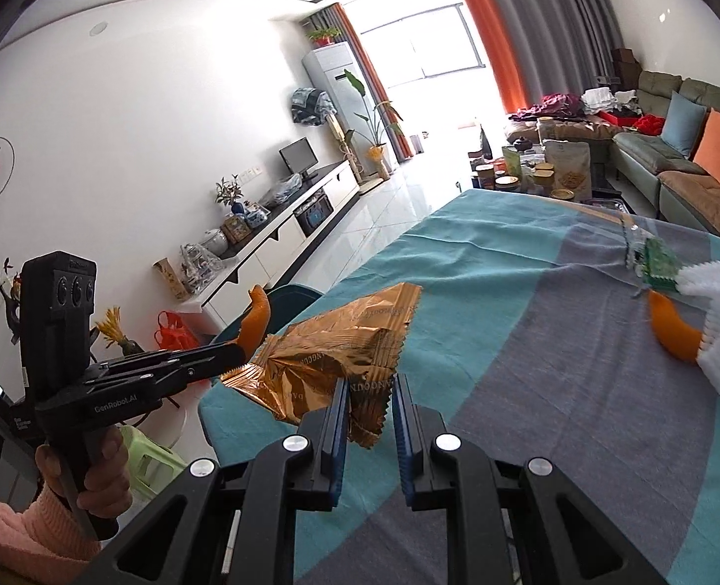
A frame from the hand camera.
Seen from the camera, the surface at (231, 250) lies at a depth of 171.3 centimetres.
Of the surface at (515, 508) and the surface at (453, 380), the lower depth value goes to the surface at (515, 508).
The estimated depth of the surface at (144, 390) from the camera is 12.9 centimetres.
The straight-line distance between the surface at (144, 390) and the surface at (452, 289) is 22.8 centimetres.
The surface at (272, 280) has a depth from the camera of 183.7 centimetres.
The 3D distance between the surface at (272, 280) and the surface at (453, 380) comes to 177.3 centimetres.
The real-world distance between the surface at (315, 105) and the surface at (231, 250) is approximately 177.2 centimetres.
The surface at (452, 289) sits 23.7 centimetres from the camera.
